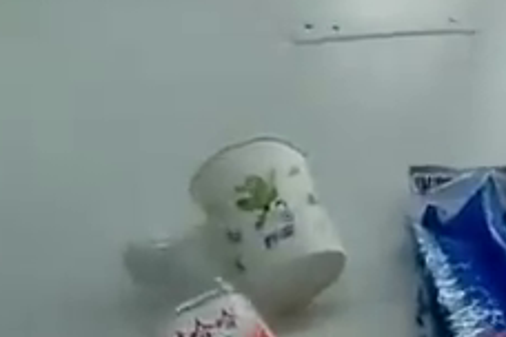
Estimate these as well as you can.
The arm nudges the blue packet at (487, 307) directly toward the white paper cup. In which image direction does the blue packet at (487, 307) move, right or left?
left
In a horizontally flipped copy of this photo, which side of the blue packet at (487, 307) would the white paper cup be on: left or right?
right
